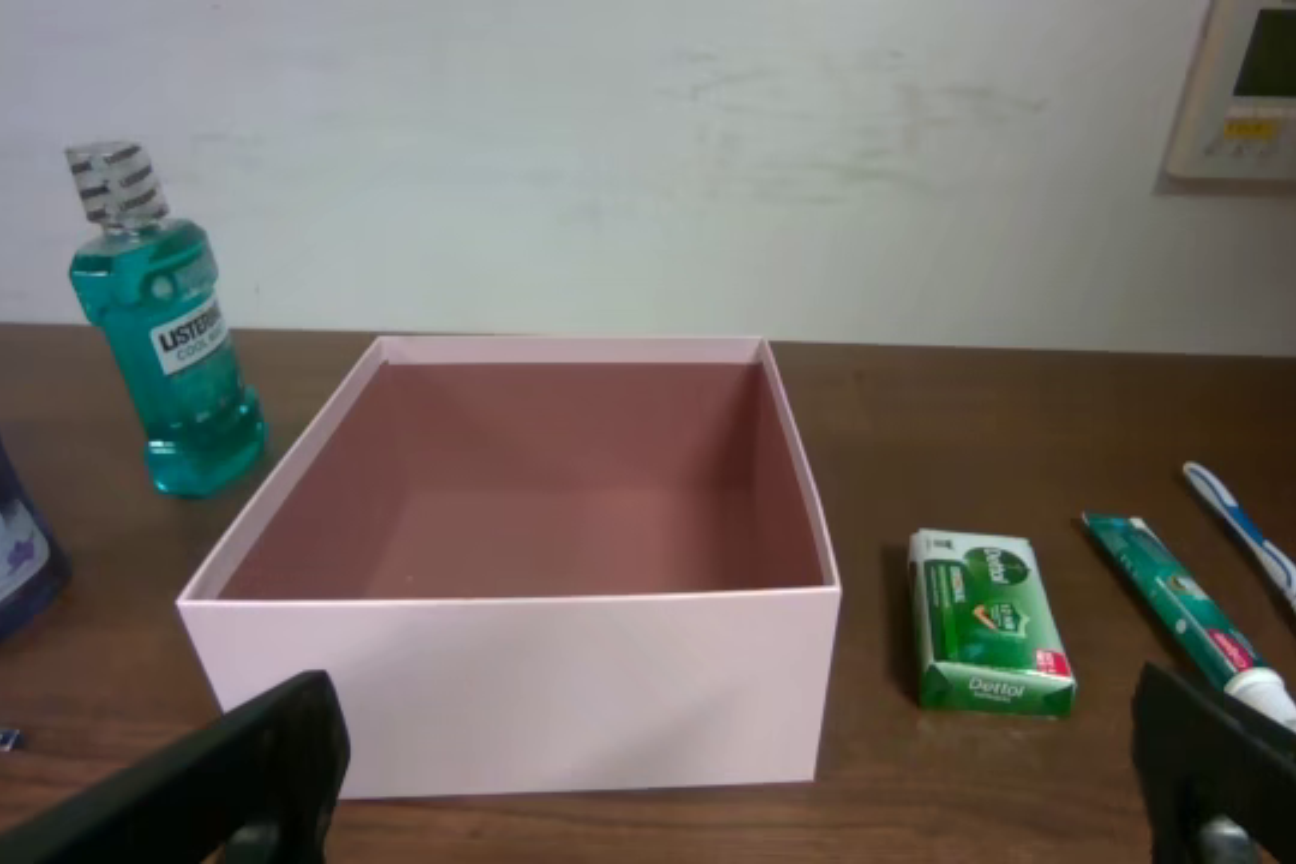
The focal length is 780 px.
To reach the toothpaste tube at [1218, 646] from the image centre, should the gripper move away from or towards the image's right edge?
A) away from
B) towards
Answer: B)
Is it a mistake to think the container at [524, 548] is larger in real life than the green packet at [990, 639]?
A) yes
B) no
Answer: B)
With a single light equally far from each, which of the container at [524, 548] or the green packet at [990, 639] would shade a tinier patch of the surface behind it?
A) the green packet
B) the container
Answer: A)
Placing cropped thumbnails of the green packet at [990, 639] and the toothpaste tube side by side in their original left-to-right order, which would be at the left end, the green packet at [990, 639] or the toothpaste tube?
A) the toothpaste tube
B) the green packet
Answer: B)
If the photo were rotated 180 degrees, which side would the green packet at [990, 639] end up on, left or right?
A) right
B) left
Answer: B)
